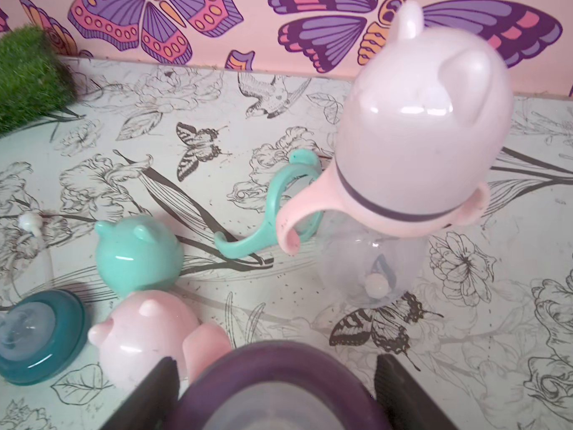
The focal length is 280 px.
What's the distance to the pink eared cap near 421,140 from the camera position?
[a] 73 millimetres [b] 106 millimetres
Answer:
b
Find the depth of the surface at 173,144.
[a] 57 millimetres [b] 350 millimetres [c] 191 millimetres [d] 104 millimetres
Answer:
b
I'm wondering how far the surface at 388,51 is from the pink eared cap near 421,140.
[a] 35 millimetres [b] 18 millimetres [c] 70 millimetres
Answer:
a
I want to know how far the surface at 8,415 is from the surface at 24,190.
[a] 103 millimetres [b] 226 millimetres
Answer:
b
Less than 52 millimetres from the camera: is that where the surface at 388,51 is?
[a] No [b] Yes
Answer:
a
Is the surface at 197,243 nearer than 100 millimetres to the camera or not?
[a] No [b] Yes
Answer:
a
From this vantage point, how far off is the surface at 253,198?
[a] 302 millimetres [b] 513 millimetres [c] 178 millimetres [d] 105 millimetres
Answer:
a
